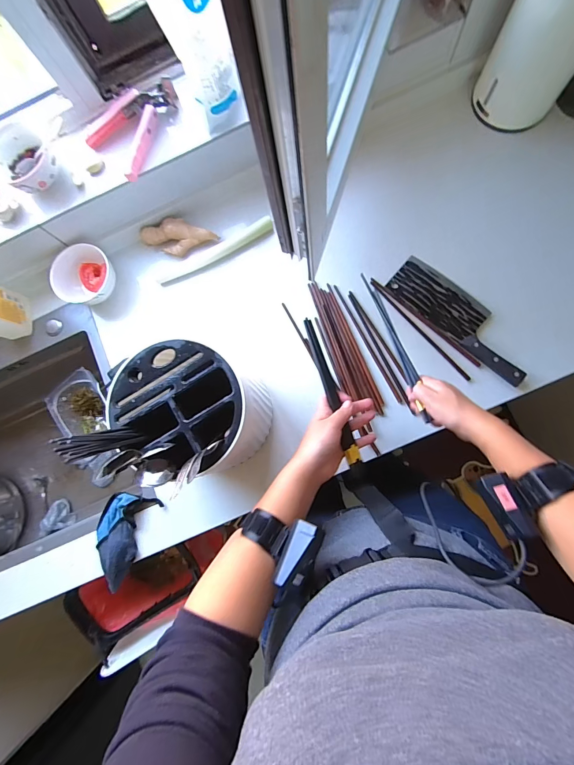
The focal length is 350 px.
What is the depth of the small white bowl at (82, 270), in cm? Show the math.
Edges: (49, 274), (115, 274)
Real size parallel to the image plane ≈ 13.0 cm
Apparent size = 115 − 49 = 66 px
Depth = focal length × real size / apparent size = 350 × 13.0 / 66 = 68.9 cm
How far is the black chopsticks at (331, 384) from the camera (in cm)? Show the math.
Edges: (307, 318), (355, 464)
Real size parallel to the image plane ≈ 22.6 cm
Apparent size = √((355 − 307)² + (464 − 318)²) = 154 px
Depth = focal length × real size / apparent size = 350 × 22.6 / 154 = 51.4 cm
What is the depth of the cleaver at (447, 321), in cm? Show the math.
Edges: (396, 271), (526, 374)
Real size parallel to the image plane ≈ 29.7 cm
Apparent size = √((526 − 396)² + (374 − 271)²) = 166 px
Depth = focal length × real size / apparent size = 350 × 29.7 / 166 = 62.6 cm
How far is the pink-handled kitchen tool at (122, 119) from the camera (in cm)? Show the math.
Edges: (162, 78), (105, 147)
Real size parallel to the image plane ≈ 15.3 cm
Apparent size = √((162 − 105)² + (147 − 78)²) = 89 px
Depth = focal length × real size / apparent size = 350 × 15.3 / 89 = 60.2 cm
